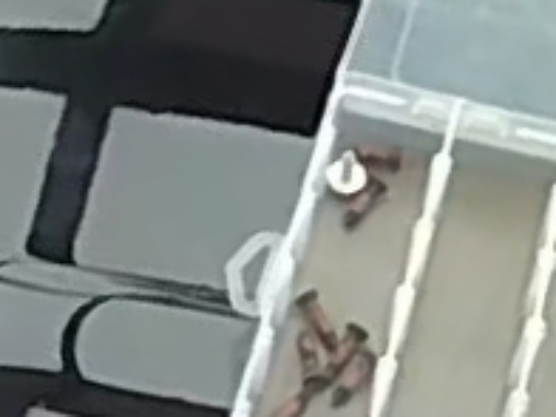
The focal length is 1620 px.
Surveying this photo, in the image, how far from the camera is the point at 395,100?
0.615 m

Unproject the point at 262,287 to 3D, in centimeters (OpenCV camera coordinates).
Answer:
(-0.5, 2.8, 56.6)

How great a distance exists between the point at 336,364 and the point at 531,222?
0.093 metres

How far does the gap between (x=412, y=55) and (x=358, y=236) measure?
0.278ft

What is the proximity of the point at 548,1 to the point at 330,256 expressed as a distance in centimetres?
15.3

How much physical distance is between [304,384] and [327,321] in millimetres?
27

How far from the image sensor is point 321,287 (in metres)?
0.601

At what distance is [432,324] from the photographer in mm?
603

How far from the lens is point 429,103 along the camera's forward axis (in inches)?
24.03

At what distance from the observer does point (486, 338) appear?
596 millimetres

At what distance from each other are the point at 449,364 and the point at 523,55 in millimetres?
138

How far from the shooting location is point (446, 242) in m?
0.612

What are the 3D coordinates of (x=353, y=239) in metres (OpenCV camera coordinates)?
(0.028, 0.012, 0.610)

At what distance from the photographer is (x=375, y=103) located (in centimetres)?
61.7

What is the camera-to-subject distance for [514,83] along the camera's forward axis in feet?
2.114

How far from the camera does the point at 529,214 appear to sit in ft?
1.987

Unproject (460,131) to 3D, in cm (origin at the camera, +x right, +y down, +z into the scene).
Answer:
(6.9, -2.9, 60.7)

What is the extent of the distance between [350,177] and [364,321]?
0.196ft
